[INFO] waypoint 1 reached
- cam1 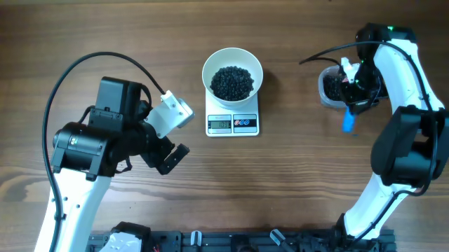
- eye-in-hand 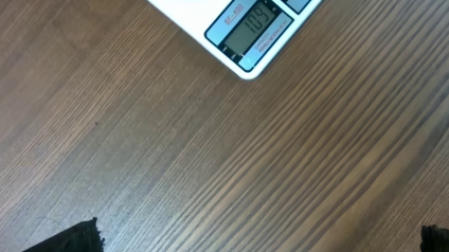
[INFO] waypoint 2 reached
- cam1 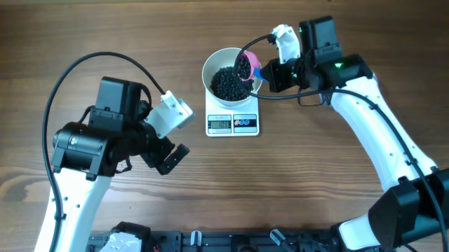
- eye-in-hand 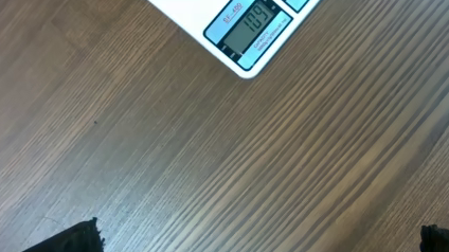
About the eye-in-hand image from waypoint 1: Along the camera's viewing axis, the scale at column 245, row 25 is 317 millimeters out.
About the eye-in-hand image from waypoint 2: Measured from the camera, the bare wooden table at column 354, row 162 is 318 millimeters away.
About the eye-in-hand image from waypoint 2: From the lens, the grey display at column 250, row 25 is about 316 millimeters away.
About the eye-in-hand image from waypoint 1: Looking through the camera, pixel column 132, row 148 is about 344 millimeters away.
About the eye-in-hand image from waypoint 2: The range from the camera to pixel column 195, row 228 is 334 millimeters.
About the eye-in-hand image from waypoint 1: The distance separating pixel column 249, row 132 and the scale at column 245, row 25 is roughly 101 millimeters.
